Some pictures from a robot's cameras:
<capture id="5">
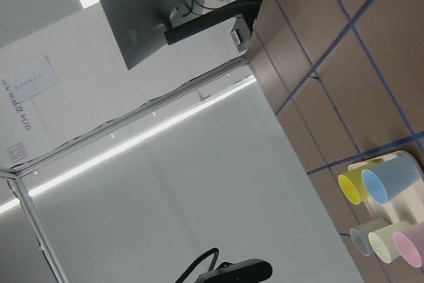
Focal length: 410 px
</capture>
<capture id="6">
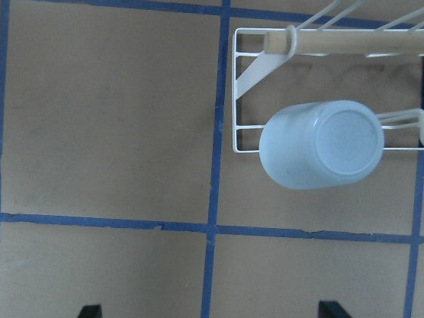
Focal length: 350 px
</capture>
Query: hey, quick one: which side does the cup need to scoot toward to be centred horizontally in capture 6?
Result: left
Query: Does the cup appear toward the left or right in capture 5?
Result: right
